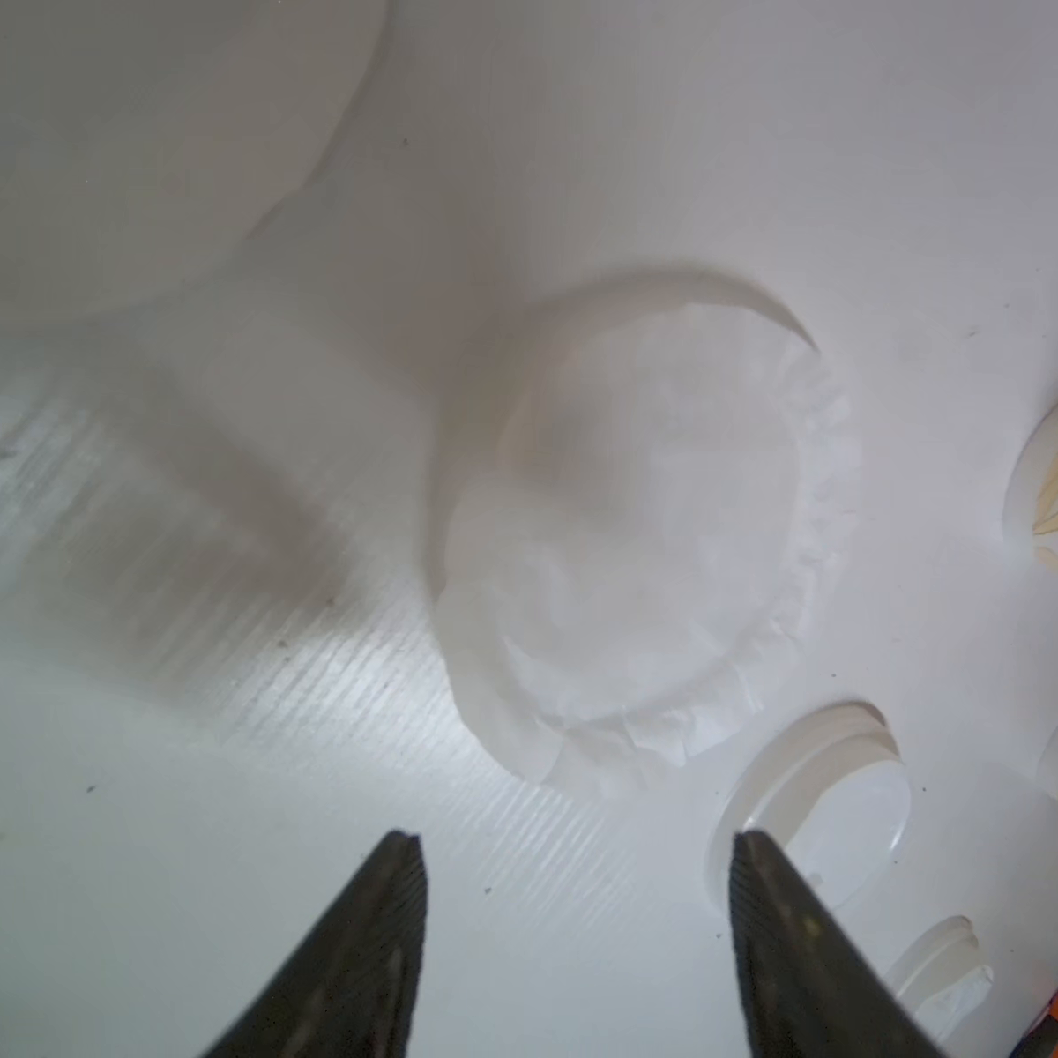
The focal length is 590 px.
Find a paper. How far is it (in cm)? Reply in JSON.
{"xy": [639, 560], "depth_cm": 14.7}
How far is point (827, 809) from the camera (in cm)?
19.7
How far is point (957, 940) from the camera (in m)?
0.334
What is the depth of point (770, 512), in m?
0.160
